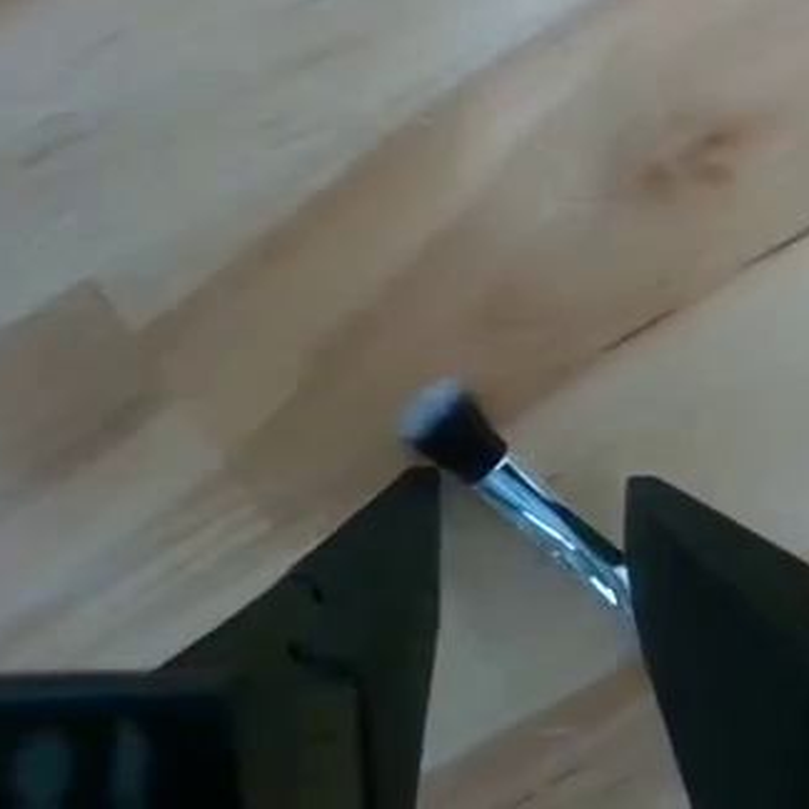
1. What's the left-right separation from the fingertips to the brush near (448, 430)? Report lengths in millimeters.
Looks like 12 millimeters to the left.
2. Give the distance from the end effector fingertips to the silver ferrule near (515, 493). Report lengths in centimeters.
It's 0.4 centimeters.
